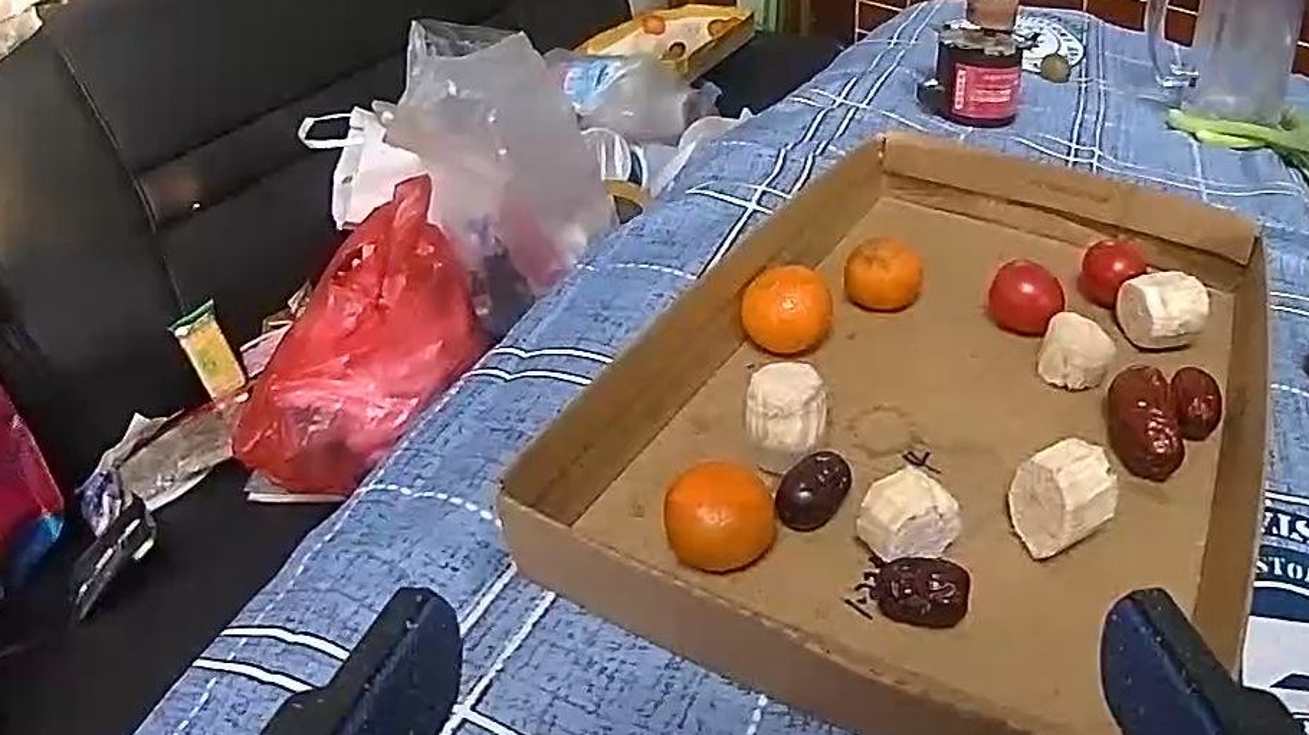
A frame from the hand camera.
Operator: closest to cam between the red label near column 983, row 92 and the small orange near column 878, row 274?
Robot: small orange
